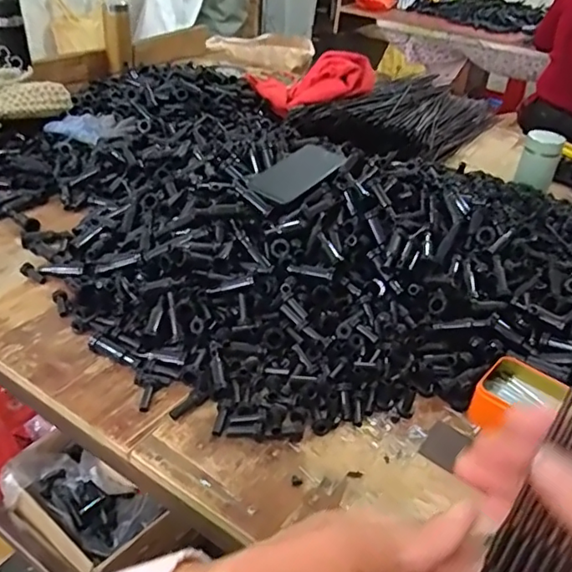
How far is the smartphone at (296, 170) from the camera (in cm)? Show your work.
Edges: (263, 198), (342, 154)
Real span across the line of sight ≈ 13.2 cm
Apparent span = √((342 − 263)² + (198 − 154)²) = 90 px
Focal length ≈ 570 px
Distance from the camera = focal length × real span ÷ apparent span = 570 × 13.2 ÷ 90 = 83.6 cm
